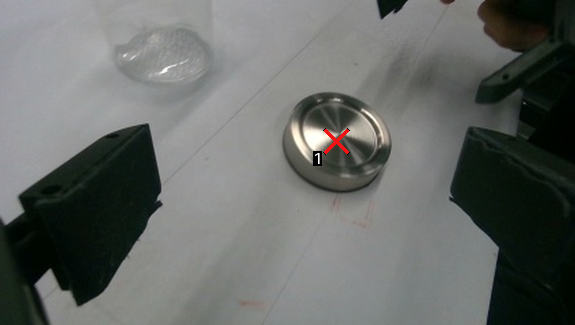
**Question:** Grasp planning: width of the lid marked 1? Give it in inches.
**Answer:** about 2.7 inches

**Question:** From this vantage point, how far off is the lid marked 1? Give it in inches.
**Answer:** about 7.7 inches

